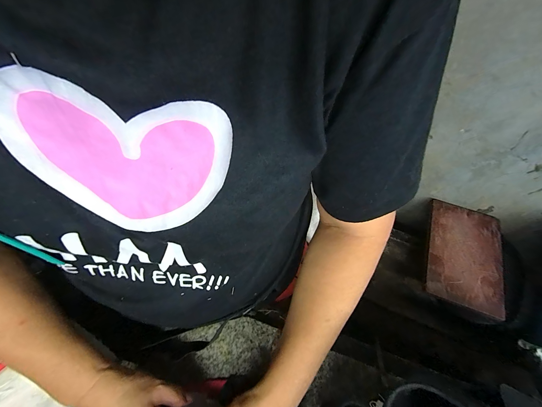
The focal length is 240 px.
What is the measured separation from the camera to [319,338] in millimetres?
255

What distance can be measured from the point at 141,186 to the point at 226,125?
0.235ft

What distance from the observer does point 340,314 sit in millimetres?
257

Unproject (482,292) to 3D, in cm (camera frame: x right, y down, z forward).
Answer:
(52.8, 22.3, 61.2)

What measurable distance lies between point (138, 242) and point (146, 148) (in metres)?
0.08

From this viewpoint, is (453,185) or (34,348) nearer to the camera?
(34,348)

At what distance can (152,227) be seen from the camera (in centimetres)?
17.6

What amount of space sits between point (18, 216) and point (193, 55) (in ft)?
0.50

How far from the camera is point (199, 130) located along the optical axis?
0.14 m

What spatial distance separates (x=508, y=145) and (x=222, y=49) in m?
0.69

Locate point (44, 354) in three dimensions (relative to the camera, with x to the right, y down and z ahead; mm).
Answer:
(-227, 150, 245)

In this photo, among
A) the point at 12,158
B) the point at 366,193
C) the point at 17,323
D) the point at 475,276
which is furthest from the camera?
the point at 475,276

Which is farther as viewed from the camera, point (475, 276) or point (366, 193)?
point (475, 276)

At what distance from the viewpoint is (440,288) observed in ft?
1.99

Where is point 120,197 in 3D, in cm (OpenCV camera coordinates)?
(-10.1, -0.4, 16.4)

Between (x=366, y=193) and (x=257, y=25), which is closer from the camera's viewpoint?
(x=257, y=25)

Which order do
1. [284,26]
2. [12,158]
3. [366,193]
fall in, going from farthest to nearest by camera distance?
[366,193], [12,158], [284,26]

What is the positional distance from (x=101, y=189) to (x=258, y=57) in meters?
0.13

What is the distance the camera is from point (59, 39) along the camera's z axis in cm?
10.0

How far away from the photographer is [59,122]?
0.413ft

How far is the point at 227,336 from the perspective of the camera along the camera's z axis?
37.6cm

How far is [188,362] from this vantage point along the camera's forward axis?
14.22 inches

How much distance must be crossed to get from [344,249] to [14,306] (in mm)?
331
